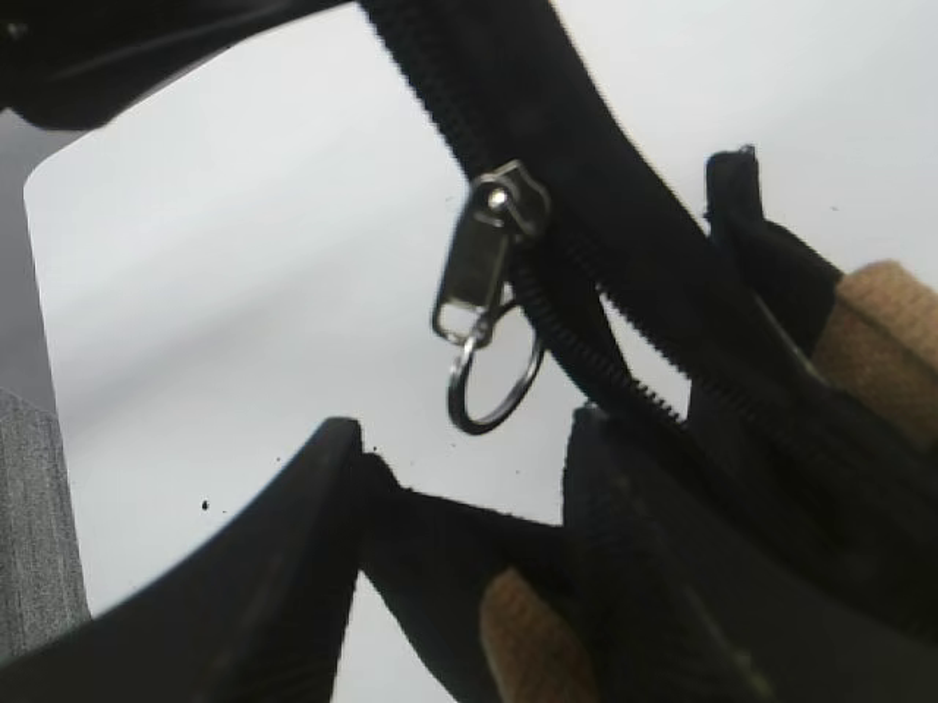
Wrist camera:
- jaw tip to the bag at (740,552) distance: 52 millimeters
